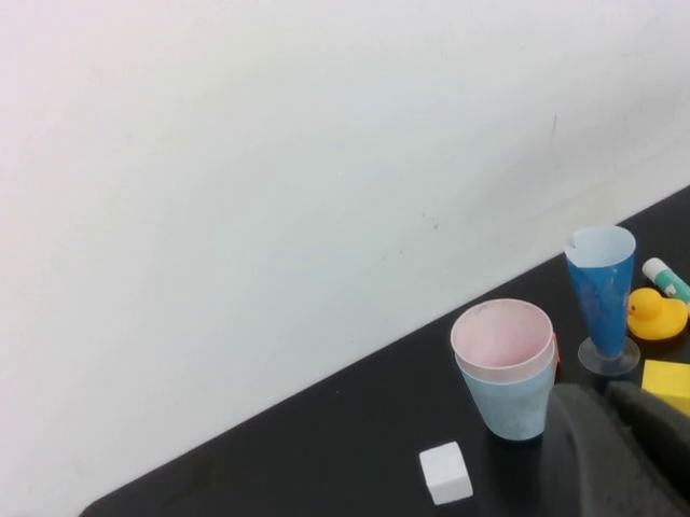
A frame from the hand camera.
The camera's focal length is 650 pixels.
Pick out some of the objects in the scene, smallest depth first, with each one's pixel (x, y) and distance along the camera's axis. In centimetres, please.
white cube: [445, 474]; 53.8 cm
pink and blue cup: [599, 260]; 55.4 cm
pink and blue cup: [506, 351]; 57.1 cm
yellow rubber duck: [651, 316]; 61.3 cm
white and teal tube: [654, 269]; 67.2 cm

